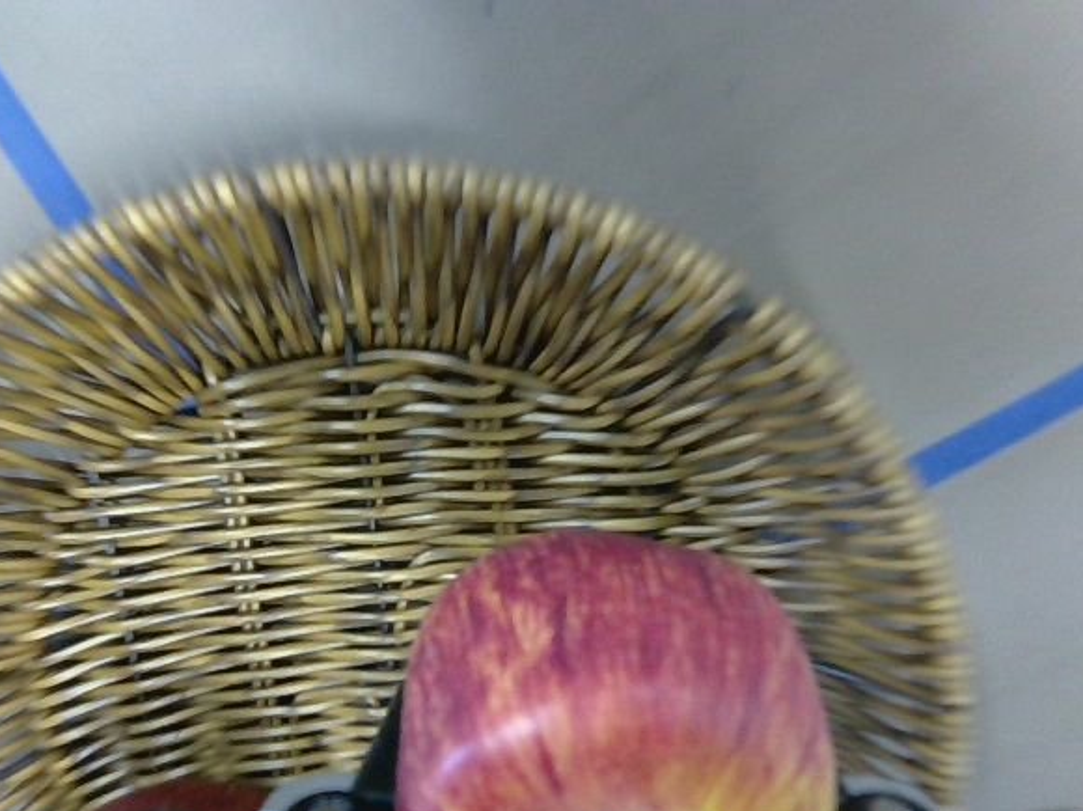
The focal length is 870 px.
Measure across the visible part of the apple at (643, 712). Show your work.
True size ≈ 5.6 cm
Endpoints: (403, 712), (824, 712)
Size in pixels = 824 - 403 = 421 px
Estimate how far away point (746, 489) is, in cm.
20.7
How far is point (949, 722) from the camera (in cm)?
20.2
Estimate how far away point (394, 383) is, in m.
0.205
